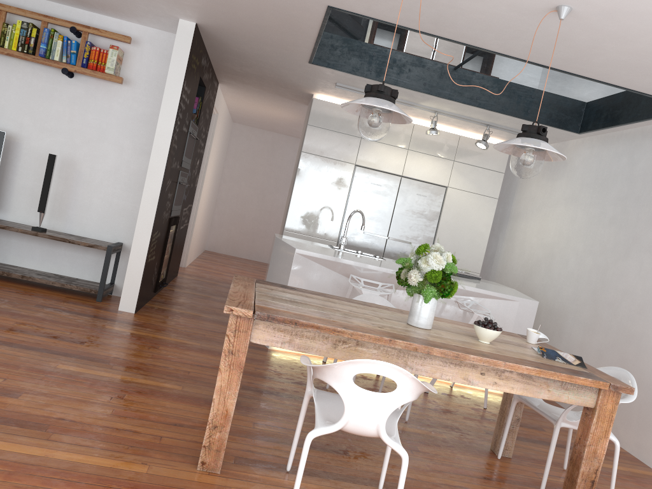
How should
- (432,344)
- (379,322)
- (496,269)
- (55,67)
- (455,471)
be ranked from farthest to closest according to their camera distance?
(496,269) → (55,67) → (455,471) → (379,322) → (432,344)

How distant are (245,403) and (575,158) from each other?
4214mm

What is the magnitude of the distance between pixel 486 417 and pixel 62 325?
3.15 meters

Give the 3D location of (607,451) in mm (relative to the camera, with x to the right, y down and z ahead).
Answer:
(1999, 1469, 4015)

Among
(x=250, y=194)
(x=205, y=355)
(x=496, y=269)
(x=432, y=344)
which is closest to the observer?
(x=432, y=344)

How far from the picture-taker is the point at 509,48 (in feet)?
12.0

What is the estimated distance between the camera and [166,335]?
438 centimetres

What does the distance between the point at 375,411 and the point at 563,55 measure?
265 cm

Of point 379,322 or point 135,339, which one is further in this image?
point 135,339

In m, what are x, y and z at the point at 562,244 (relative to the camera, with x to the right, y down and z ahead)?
(2.34, 0.00, 5.58)

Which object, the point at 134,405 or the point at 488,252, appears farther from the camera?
the point at 488,252

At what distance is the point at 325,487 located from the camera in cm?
254

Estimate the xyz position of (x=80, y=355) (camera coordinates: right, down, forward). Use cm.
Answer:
(-153, 69, 351)

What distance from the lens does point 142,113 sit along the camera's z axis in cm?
524

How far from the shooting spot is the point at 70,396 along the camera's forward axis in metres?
2.87

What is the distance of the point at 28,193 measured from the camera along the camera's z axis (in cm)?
518

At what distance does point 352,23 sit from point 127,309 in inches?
122

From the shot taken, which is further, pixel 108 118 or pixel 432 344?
pixel 108 118

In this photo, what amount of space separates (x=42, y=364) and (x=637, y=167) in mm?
4657

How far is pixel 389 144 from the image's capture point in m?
6.50

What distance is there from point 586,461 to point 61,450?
7.65 ft

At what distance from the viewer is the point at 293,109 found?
25.8 feet

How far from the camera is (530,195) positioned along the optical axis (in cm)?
648
